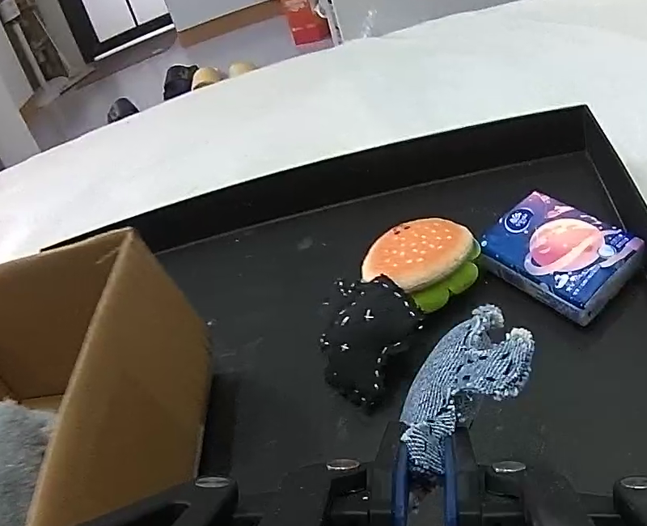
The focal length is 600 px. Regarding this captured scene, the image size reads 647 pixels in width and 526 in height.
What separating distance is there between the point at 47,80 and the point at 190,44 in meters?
0.939

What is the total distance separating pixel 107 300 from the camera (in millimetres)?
220

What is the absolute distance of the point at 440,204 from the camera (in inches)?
13.65

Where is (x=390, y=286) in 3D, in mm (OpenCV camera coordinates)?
(30, 11, 267)

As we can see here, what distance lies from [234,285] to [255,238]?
0.131 feet

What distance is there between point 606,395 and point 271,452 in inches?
5.77

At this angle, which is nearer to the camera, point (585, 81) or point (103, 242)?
point (103, 242)

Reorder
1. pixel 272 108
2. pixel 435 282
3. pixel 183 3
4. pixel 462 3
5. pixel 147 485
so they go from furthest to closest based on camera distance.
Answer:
pixel 183 3 → pixel 462 3 → pixel 272 108 → pixel 435 282 → pixel 147 485

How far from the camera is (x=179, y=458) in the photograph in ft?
0.752

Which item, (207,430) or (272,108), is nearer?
(207,430)

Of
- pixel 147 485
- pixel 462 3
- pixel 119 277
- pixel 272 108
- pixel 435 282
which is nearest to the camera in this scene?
pixel 147 485

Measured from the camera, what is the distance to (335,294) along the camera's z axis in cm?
29.4

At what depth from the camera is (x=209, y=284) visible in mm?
365

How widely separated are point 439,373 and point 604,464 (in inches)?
4.58

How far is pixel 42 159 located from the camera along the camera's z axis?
713 millimetres

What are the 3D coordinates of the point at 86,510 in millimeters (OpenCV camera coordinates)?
(-78, 76, 171)

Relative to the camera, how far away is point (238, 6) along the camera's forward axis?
2.513 metres

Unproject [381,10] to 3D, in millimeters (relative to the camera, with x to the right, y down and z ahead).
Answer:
(130, -651, 1461)

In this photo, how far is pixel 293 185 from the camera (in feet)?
1.234

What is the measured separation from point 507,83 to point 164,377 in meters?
0.367

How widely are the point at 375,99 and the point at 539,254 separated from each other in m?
0.290

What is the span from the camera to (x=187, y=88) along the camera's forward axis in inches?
80.08

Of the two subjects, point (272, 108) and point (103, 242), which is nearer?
point (103, 242)
